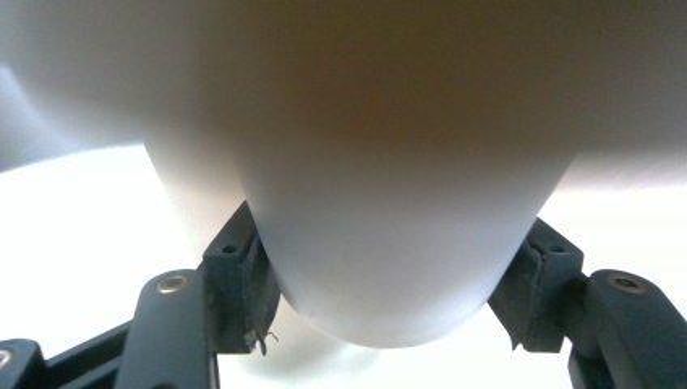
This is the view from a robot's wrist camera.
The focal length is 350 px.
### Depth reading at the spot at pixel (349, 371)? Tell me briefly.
About 178 mm.

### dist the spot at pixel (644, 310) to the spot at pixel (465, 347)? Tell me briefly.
Estimated: 151 mm.

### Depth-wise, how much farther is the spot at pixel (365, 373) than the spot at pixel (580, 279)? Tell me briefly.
Roughly 106 mm farther from the camera.

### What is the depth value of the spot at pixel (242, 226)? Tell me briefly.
Close to 84 mm.

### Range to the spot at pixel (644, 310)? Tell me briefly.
Looks like 59 mm.

